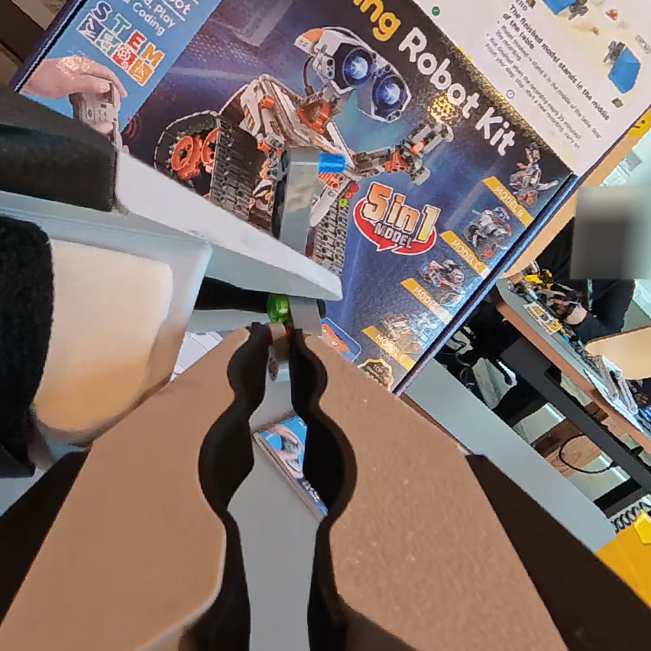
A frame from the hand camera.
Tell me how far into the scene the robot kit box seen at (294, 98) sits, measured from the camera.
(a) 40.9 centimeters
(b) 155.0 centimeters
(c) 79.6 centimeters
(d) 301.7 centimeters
(a) 40.9 centimeters
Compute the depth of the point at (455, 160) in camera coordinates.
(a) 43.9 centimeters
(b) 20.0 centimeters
(a) 43.9 centimeters
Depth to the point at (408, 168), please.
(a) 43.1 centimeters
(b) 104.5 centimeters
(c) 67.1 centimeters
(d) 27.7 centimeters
(a) 43.1 centimeters
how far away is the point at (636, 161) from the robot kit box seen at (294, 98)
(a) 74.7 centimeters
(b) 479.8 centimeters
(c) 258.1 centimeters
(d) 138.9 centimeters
(b) 479.8 centimeters
